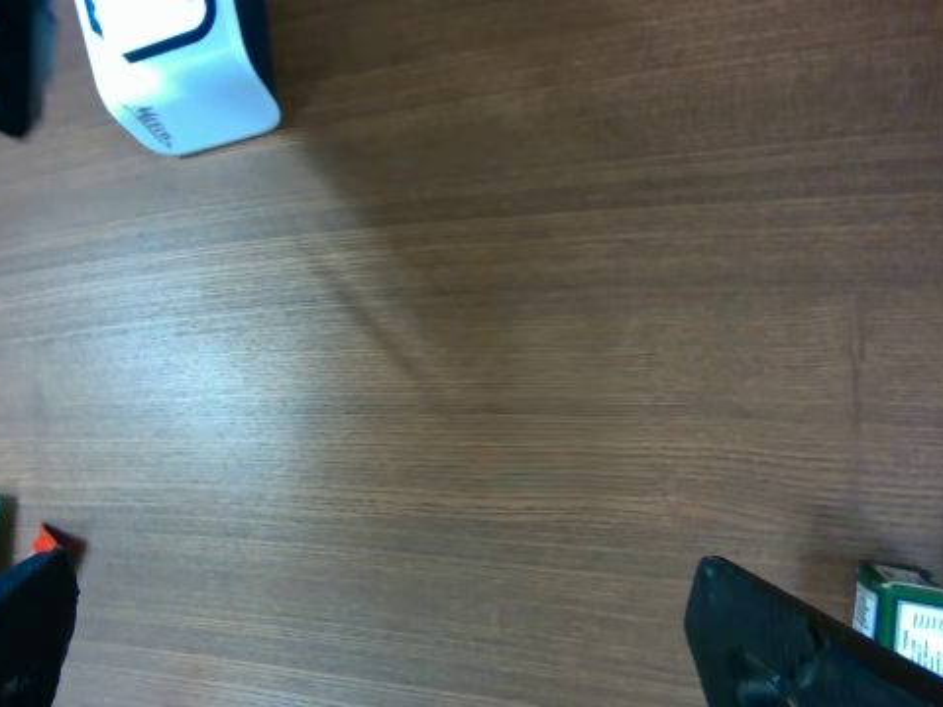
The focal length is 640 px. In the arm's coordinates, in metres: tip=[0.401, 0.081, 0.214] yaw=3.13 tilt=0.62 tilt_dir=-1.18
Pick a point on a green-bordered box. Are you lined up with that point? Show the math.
Green-bordered box: at (912, 615)
Where the gripper would land if lowered straight down: (509, 486)
Gap right in the picture ≈ 0.144 m
Gap up in the picture ≈ -0.040 m
Picture right, in the arm's axes = (cos(yaw), sin(yaw)) = (cos(3.13), sin(3.13)) = (-1.000, 0.012)
Picture up, in the arm's axes = (-sin(yaw), cos(yaw)) = (-0.012, -1.000)
Move = gap right · picture right + gap up · picture up = 0.144 · (-1.000, 0.012) + (-0.040) · (-0.012, -1.000) = (-0.144, 0.042) m
New position = tip + move = (0.401, 0.081) + (-0.144, 0.042) = (0.257, 0.123) m
Distance to move = √((-0.144)² + 0.042²) = 0.150 m
Lined up (within 0.02 m)? 0.150 ≥ 0.02, so no
